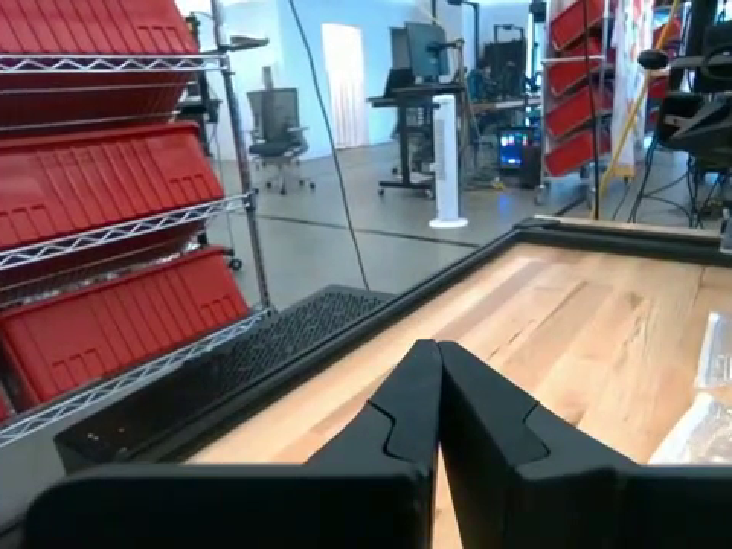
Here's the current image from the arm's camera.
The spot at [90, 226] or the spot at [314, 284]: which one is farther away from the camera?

spot at [314, 284]

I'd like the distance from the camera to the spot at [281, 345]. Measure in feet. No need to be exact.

3

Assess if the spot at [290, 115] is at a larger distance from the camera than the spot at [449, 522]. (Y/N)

Y

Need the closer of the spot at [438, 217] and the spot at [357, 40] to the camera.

spot at [438, 217]

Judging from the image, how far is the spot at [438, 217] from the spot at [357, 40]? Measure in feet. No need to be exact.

7

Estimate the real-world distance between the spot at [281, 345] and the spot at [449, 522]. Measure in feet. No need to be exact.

2

